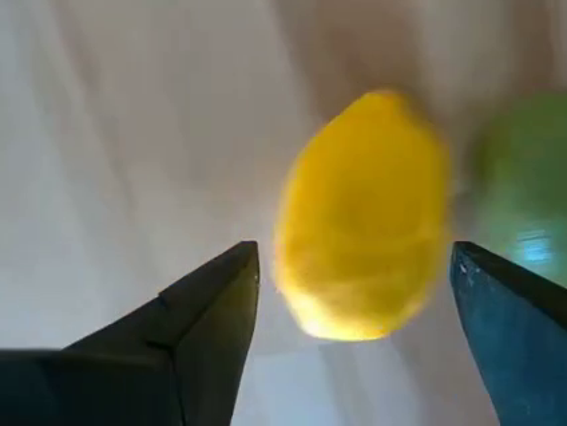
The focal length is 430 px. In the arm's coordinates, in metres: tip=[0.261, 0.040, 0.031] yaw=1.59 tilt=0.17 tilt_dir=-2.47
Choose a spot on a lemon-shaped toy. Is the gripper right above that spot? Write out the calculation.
Lemon-shaped toy: pixel (364, 216)
Where the gripper would land: (361, 264)
Error right in the picture ≈ 0.001 m
Error up in the picture ≈ 0.012 m
Picture right, in the arm's axes = (cos(yaw), sin(yaw)) = (cos(1.59), sin(1.59)) = (-0.019, 1.000)
Picture up, in the arm's axes = (-sin(yaw), cos(yaw)) = (-1.000, -0.019)
Move = error right × picture right + error up × picture up = 0.001 × (-0.019, 1.000) + 0.012 × (-1.000, -0.019) = (-0.012, 0.001) m
Goal = tip + move = (0.261, 0.040) + (-0.012, 0.001) = (0.249, 0.041) m
Length of the move = √((-0.012)² + 0.001²) = 0.012 m
Lined up (within 0.02 m)? 0.012 < 0.02, so yes
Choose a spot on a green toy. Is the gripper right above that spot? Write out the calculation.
Green toy: pixel (562, 185)
Where the gripper would land: (361, 264)
Error right in the picture ≈ 0.048 m
Error up in the picture ≈ 0.020 m
Picture right, in the arm's axes = (cos(yaw), sin(yaw)) = (cos(1.59), sin(1.59)) = (-0.019, 1.000)
Picture up, in the arm's axes = (-sin(yaw), cos(yaw)) = (-1.000, -0.019)
Move = error right × picture right + error up × picture up = 0.048 × (-0.019, 1.000) + 0.020 × (-1.000, -0.019) = (-0.021, 0.048) m
Goal = tip + move = (0.261, 0.040) + (-0.021, 0.048) = (0.240, 0.088) m
Length of the move = √((-0.021)² + 0.048²) = 0.052 m
Lined up (within 0.02 m)? 0.052 ≥ 0.02, so no
